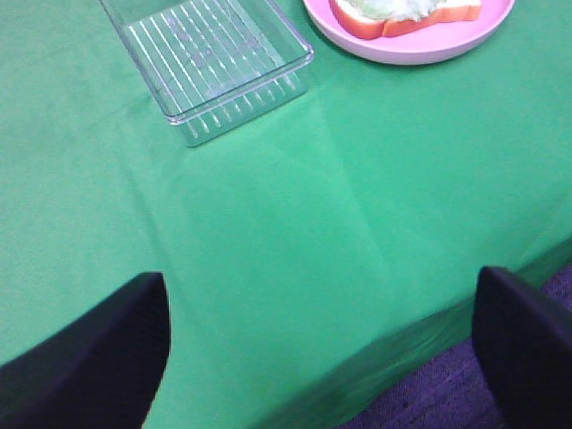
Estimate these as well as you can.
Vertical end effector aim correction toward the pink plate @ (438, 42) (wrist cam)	up
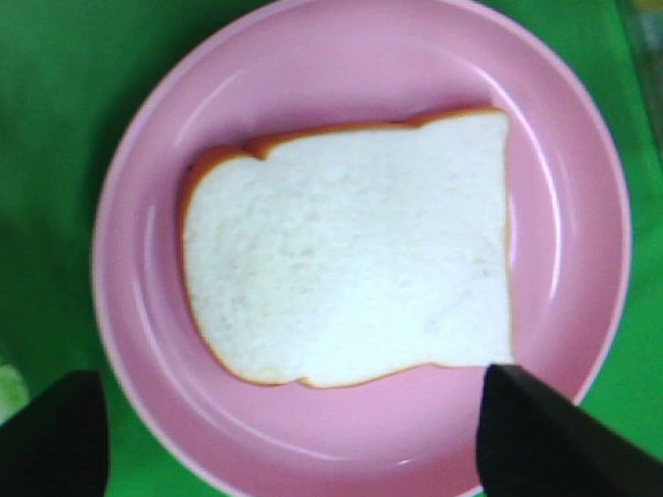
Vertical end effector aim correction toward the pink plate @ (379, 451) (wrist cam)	down
